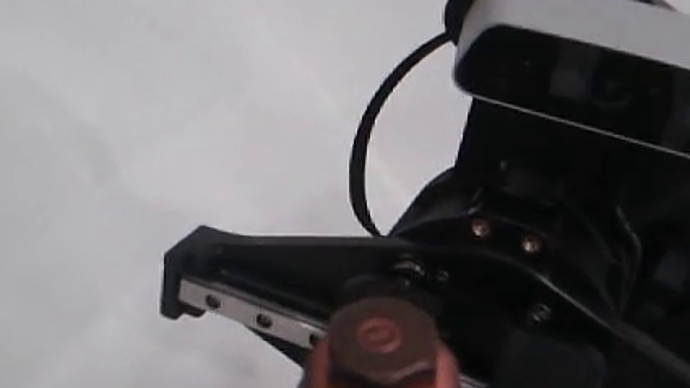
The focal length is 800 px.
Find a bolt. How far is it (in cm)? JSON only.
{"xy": [383, 341], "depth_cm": 9.1}
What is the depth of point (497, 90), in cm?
19.4
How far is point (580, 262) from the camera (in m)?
0.194
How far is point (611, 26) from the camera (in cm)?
17.6
